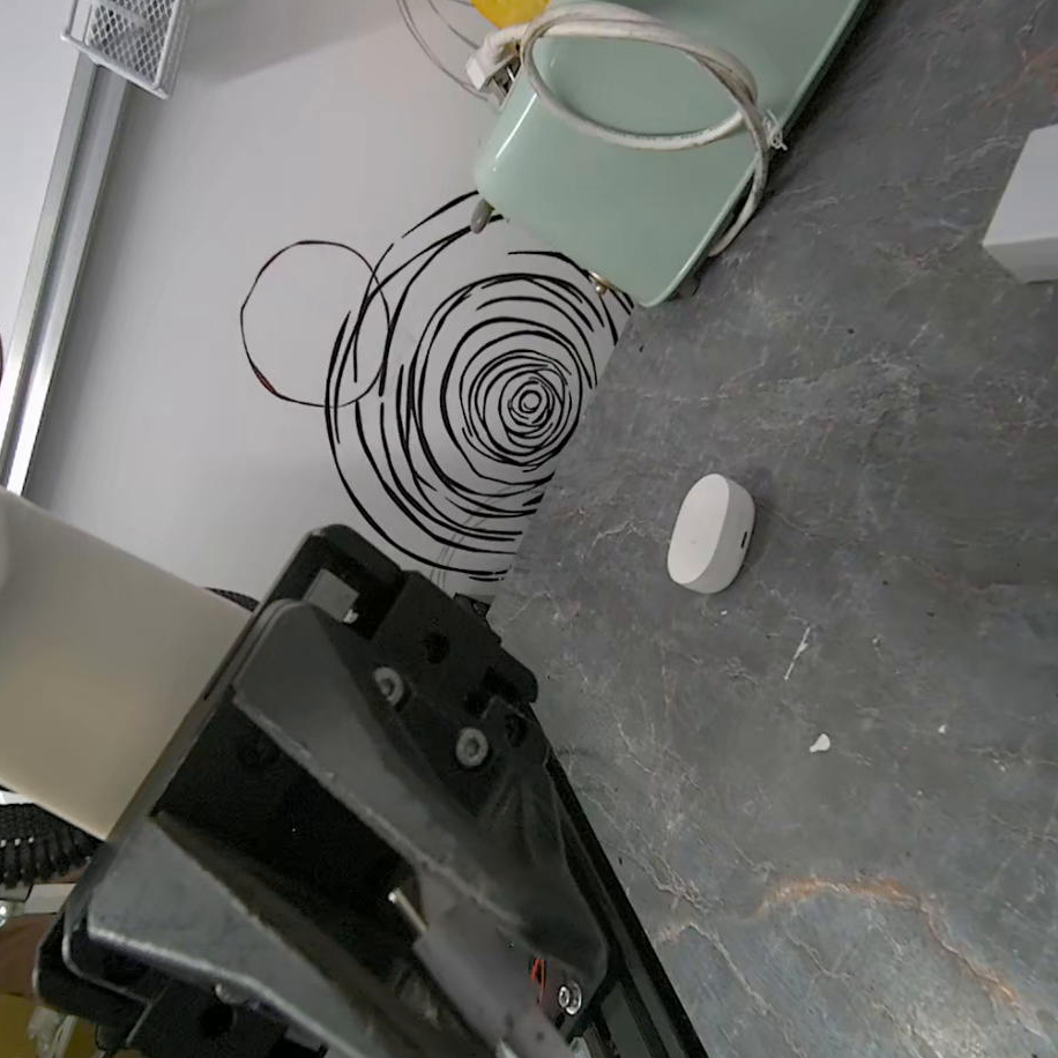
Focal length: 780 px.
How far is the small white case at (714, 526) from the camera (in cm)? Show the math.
Physical span ≈ 6.1 cm
Opposite edges: (695, 590), (729, 479)
Span in the image = √((729 − 695)² + (590 − 479)²) = 116 px
Depth = focal length × physical span / span in the image = 780 × 6.1 / 116 = 41.0 cm
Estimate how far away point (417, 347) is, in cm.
71.2
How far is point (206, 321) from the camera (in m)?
0.662
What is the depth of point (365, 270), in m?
0.675
